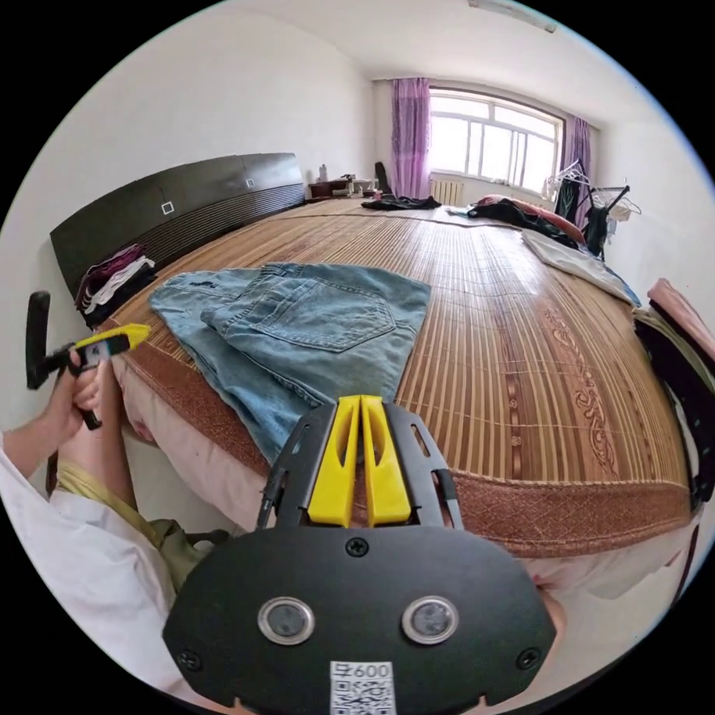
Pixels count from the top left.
Operator: Report the depth value at the spot at column 497, row 209. A rough figure will do.
Robot: 58 inches
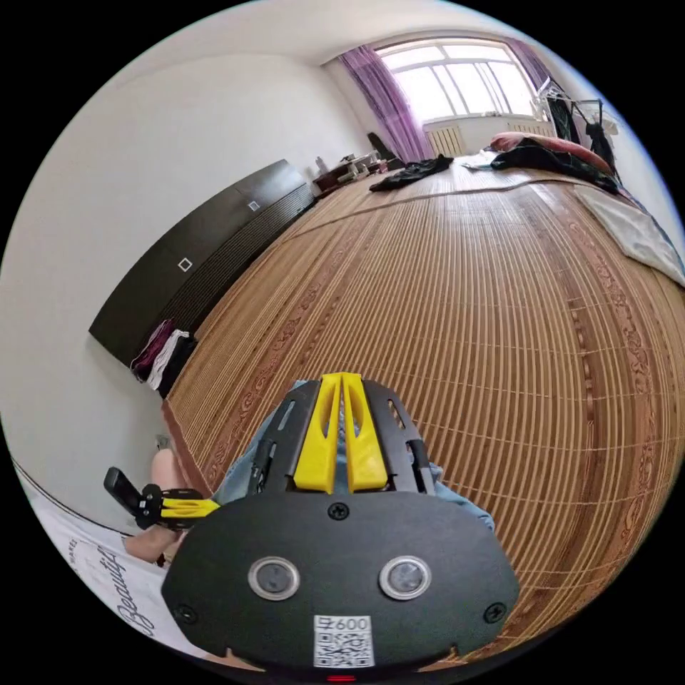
Operator: Report the depth value at the spot at column 312, row 314. A rough figure will do.
Robot: 30 inches
